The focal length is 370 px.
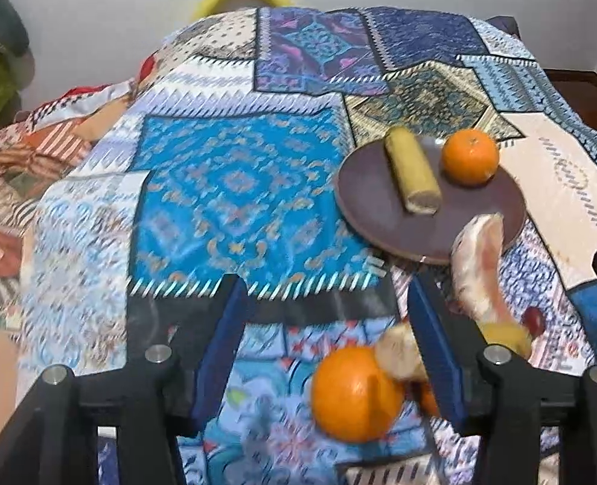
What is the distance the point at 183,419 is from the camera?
0.226 ft

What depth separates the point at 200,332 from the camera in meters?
0.091

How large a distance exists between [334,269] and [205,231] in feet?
0.384

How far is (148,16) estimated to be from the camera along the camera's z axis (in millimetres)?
1090

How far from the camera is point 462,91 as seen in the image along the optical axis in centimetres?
48.3

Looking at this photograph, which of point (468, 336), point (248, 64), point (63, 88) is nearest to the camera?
point (468, 336)

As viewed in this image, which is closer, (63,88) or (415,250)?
(415,250)

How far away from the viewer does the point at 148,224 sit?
0.309m

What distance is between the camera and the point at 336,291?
297mm

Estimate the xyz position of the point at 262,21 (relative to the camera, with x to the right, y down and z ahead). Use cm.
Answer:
(-6.6, -36.5, 53.8)

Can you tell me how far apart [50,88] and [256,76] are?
4.251 feet

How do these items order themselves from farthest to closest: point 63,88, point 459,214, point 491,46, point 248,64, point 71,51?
point 63,88 → point 71,51 → point 491,46 → point 248,64 → point 459,214

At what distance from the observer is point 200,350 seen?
8.5 cm

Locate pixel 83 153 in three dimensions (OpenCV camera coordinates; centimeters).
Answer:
(-42.7, -15.7, 62.5)

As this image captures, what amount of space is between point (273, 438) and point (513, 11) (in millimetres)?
1861

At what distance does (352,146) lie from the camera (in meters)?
0.413

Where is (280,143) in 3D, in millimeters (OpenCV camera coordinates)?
(-21, -115, 419)

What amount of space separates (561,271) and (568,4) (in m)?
1.870

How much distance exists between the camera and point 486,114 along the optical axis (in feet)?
1.517

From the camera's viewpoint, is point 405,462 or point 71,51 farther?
point 71,51

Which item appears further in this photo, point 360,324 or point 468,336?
point 360,324

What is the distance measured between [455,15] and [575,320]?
1.969 ft

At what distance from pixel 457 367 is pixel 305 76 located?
0.498m
